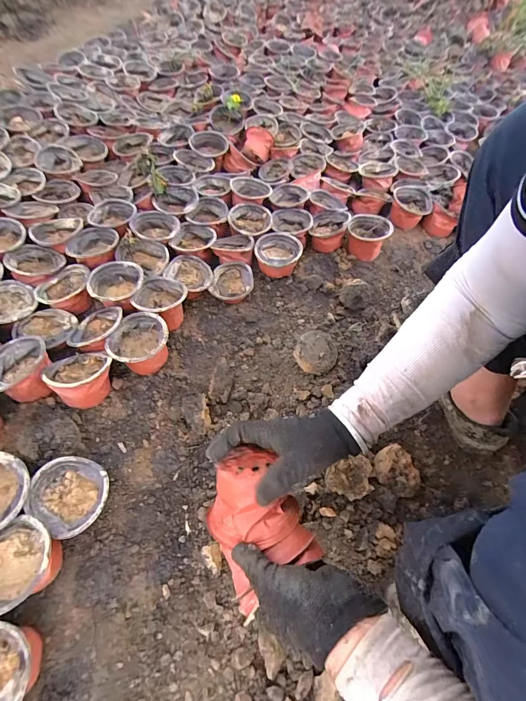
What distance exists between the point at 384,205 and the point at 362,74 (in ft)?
2.723

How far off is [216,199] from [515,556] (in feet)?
2.675

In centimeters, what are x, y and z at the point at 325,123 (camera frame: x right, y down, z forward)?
(19.6, -71.3, 108.3)

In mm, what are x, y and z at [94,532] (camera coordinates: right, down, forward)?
(-228, 245, 465)

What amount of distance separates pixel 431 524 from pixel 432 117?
1.327 m

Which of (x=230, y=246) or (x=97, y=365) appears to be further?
(x=230, y=246)

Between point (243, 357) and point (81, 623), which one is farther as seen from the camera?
point (243, 357)

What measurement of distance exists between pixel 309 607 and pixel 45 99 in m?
1.313

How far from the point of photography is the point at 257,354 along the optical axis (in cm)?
64.0

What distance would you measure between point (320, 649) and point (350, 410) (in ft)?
0.639

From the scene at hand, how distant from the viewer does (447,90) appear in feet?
4.109

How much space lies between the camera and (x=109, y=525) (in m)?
0.473

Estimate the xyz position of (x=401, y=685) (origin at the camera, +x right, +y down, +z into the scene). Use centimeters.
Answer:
(9.0, 21.7, 22.4)

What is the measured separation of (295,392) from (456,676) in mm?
376

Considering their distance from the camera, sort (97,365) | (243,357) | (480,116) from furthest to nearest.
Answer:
1. (480,116)
2. (243,357)
3. (97,365)

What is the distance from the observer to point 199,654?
39.5 centimetres

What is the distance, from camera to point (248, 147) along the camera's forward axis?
93.9cm

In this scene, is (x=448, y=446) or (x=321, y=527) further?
(x=448, y=446)

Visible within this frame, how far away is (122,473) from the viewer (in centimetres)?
51.3

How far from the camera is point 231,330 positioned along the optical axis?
2.210 ft

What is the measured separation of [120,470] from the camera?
20.27 inches

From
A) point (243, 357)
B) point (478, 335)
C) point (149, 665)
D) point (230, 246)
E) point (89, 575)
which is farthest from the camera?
point (230, 246)

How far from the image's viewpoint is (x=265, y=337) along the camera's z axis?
666mm
